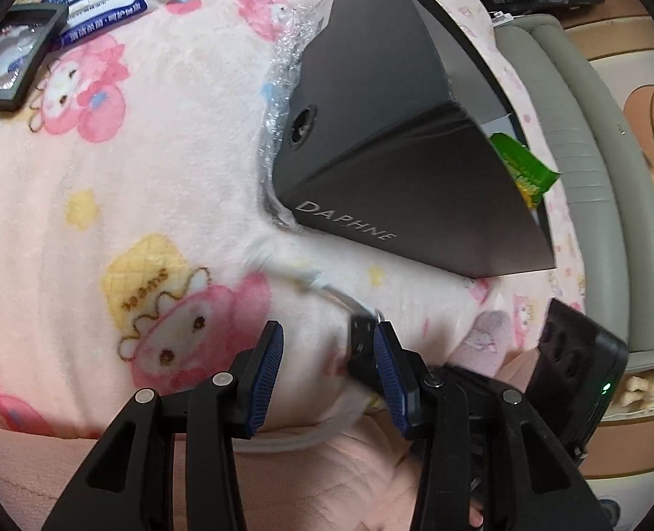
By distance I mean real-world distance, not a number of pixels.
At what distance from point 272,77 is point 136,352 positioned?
0.180 metres

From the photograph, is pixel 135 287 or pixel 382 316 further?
pixel 382 316

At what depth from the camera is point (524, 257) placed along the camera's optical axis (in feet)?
0.655

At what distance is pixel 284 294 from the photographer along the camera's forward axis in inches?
5.85

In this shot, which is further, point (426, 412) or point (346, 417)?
point (346, 417)

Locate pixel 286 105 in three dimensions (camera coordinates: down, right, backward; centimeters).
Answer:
(-10.3, -2.6, -15.0)

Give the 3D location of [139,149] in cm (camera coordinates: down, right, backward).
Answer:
(-5.6, -9.1, -9.9)

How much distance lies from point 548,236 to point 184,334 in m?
0.361

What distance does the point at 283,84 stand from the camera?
0.149 metres

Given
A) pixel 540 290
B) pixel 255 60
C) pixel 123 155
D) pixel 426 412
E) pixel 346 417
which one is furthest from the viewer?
pixel 540 290

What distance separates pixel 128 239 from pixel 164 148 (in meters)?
0.048

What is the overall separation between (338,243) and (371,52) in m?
0.117

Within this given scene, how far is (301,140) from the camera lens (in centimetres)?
12.8

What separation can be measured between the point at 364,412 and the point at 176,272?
0.524 ft

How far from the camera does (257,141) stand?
140 mm

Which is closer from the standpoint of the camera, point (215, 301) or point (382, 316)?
point (215, 301)

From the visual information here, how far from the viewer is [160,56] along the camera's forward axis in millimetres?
98

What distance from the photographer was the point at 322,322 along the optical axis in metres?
0.164

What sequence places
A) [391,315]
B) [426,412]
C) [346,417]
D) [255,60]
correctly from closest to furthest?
[426,412], [255,60], [346,417], [391,315]

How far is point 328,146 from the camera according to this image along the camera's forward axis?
0.110 meters

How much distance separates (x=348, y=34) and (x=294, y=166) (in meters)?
0.086

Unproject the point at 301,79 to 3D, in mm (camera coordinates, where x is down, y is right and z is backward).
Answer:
(-119, -17, -144)

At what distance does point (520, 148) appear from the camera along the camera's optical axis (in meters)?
0.238
